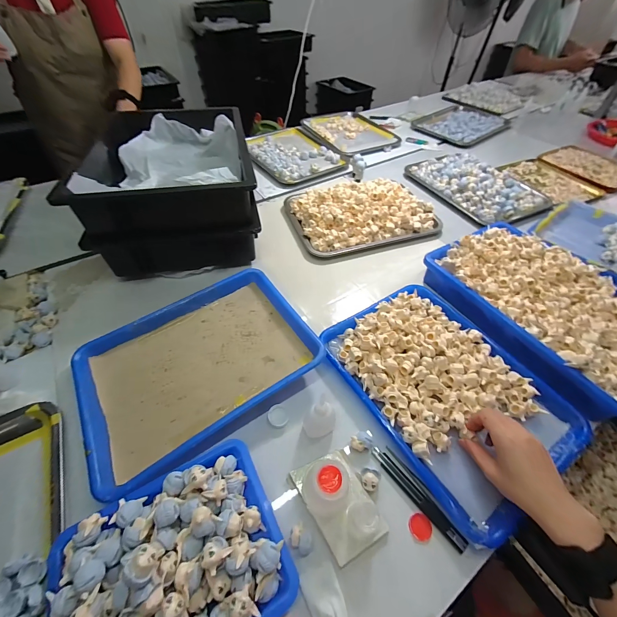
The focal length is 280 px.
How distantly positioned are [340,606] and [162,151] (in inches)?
35.83

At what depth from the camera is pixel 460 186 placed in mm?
768

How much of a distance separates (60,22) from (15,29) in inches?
4.60

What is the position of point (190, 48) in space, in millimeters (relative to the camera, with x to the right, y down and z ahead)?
(-768, -1694, 1839)

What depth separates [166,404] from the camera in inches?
16.07

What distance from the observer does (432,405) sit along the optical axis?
397 mm

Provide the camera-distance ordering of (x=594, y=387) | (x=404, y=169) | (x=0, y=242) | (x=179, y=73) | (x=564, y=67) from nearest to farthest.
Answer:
(x=594, y=387)
(x=0, y=242)
(x=404, y=169)
(x=564, y=67)
(x=179, y=73)

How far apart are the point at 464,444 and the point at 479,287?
0.26 metres

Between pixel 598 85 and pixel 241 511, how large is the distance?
2204 millimetres

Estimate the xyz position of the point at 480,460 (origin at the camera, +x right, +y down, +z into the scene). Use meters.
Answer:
(0.207, 0.183, 0.341)

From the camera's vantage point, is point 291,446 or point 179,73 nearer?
point 291,446

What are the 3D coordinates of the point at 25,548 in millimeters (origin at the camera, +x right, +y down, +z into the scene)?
(-308, 261, 307)

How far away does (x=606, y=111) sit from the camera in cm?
113.5

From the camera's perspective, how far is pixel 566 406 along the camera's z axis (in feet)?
1.30

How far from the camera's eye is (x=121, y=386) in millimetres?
424

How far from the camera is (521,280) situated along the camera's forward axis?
0.51 meters

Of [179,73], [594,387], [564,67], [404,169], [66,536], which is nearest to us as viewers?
[66,536]

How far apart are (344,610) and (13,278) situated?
0.75 m

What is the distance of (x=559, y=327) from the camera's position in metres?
0.44

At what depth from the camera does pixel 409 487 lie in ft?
1.16

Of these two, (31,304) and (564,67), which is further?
(564,67)

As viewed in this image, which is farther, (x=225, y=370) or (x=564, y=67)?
(x=564, y=67)

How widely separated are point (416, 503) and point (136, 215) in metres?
0.58
